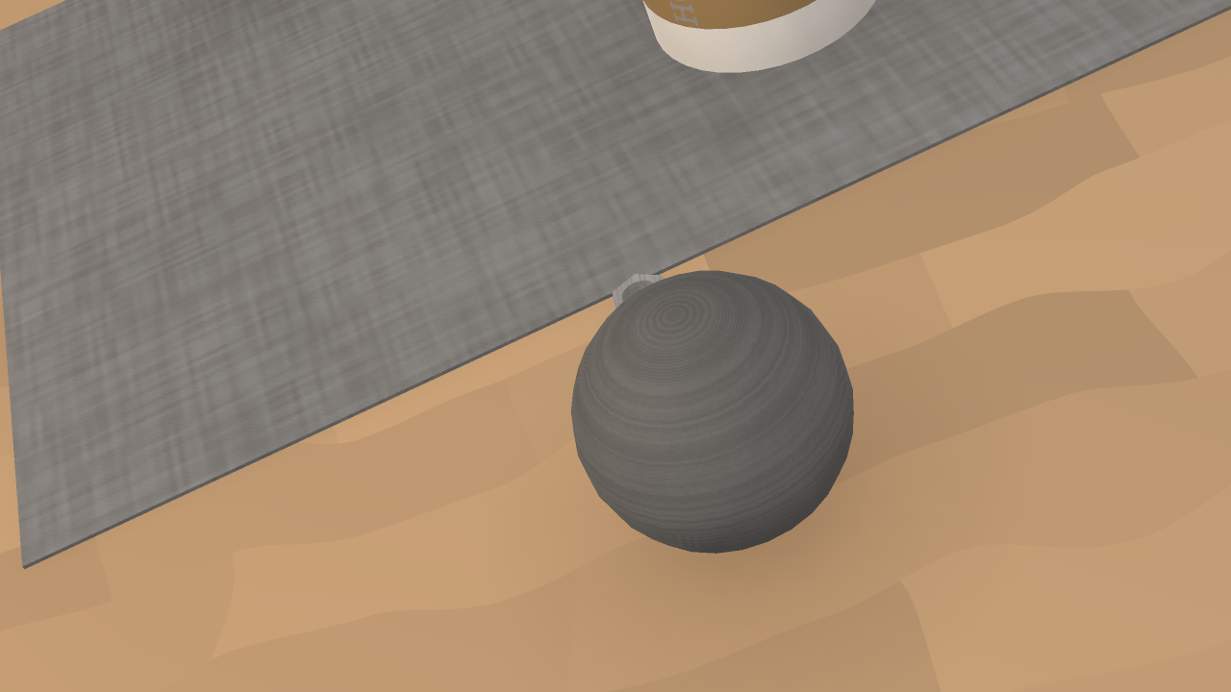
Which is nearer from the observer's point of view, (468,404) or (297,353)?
(468,404)

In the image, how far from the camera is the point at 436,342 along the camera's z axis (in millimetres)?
433

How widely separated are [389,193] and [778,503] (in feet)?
0.626

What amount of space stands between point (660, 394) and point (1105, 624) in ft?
0.306

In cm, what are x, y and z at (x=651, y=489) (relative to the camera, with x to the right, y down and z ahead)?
(0.7, 2.7, 33.0)

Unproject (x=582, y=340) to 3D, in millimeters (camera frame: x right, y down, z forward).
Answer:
(-8, -1, 419)

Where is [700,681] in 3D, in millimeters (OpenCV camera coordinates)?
(17, 66, 342)

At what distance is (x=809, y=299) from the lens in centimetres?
40.5

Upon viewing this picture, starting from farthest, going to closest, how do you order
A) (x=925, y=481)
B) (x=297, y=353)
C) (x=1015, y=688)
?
(x=297, y=353) → (x=925, y=481) → (x=1015, y=688)

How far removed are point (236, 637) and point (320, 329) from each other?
0.308 feet

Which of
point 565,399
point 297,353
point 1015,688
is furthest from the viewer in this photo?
point 297,353

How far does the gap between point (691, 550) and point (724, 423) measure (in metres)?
0.035

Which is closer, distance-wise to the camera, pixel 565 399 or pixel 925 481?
pixel 925 481

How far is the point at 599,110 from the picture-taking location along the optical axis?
478mm

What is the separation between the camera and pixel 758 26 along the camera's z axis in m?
0.459

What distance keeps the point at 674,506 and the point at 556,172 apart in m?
0.158

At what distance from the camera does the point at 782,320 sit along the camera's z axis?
33.3 cm

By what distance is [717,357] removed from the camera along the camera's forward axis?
0.325m

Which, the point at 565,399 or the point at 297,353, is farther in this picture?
the point at 297,353

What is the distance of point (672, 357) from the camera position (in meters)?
0.326

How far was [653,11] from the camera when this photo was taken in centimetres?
47.5

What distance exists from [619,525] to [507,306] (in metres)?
0.081

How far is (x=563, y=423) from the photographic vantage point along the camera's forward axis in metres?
0.402
